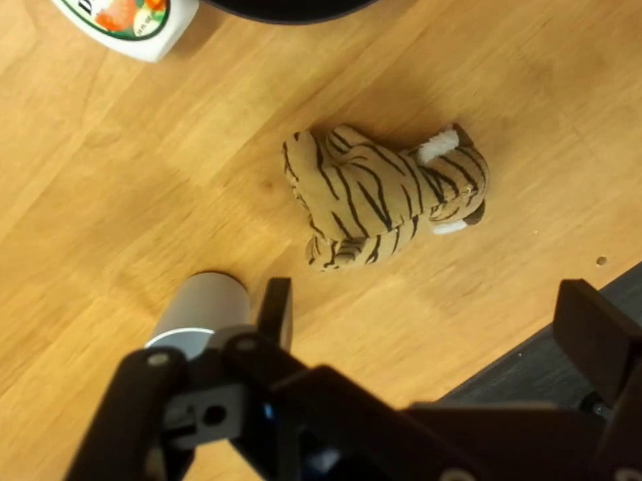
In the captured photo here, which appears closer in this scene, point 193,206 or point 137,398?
point 137,398

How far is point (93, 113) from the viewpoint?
12.58 inches

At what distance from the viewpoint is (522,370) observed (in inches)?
58.10

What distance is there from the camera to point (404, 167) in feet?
0.945

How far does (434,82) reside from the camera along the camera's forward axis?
32.1cm

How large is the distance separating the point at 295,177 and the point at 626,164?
9.78 inches

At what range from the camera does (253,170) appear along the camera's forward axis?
34.4cm

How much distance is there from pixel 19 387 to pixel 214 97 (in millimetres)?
314

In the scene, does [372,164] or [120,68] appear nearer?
[372,164]

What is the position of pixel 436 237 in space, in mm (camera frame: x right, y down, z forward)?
(89, -2, 378)

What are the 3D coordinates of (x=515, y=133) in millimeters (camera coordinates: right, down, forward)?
(135, -74, 340)

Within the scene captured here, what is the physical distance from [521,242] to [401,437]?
0.341 metres

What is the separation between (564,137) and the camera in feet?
1.126

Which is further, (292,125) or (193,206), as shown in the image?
(193,206)

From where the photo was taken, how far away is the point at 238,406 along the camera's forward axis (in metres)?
0.115

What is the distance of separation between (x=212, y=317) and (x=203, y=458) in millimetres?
249

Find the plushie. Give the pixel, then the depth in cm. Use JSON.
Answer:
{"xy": [372, 194], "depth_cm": 28.0}

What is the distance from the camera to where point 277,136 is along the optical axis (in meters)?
0.333
